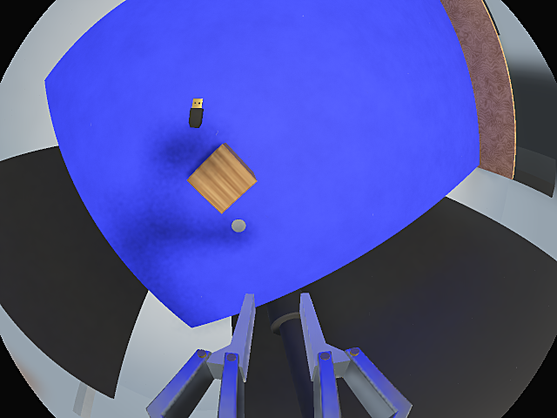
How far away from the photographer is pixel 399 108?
237mm

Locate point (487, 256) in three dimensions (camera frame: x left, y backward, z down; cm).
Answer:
(-59.1, -28.7, 13.4)

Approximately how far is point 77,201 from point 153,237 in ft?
1.507

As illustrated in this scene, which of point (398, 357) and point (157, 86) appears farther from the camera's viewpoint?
point (398, 357)

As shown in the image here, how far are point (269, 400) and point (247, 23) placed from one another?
67.4cm

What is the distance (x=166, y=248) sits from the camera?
24.8 centimetres

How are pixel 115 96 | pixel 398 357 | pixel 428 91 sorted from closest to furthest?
1. pixel 115 96
2. pixel 428 91
3. pixel 398 357

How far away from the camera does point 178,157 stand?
208 millimetres

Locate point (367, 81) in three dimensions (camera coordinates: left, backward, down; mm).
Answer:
(-131, -214, -187)

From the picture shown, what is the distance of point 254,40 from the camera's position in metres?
0.170

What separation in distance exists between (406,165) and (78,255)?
0.805 m

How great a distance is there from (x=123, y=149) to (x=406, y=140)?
0.436 meters

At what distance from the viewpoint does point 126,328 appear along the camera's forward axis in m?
0.349

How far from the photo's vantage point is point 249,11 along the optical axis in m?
0.149

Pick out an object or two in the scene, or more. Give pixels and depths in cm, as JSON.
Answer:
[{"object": "coin", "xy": [238, 225], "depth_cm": 25.6}, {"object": "cube", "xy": [223, 178], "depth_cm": 18.0}, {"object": "USB stick", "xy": [196, 113], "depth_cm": 18.7}]

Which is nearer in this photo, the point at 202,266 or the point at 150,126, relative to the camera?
the point at 150,126

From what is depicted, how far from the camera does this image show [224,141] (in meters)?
0.214

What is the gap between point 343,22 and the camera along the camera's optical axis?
6.73 inches
